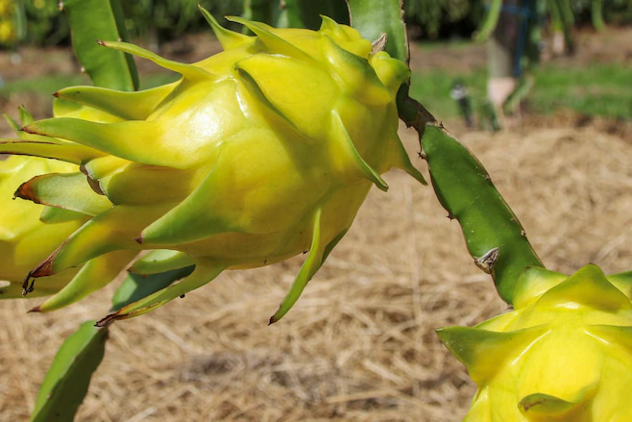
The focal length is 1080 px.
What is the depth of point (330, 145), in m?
0.363
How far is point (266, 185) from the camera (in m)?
0.352
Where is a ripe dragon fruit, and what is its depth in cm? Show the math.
Pixel: (215, 161)
Edge pixels: (15, 214), (407, 76)
Size in the image = √((407 − 15)² + (214 − 76)²) = 416 px
Physical size ≈ 14.0 cm
Distance from the camera = focal length × physical size ÷ size in the image = 1080 × 14.0 ÷ 416 = 36.3 cm
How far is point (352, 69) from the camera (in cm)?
37.3
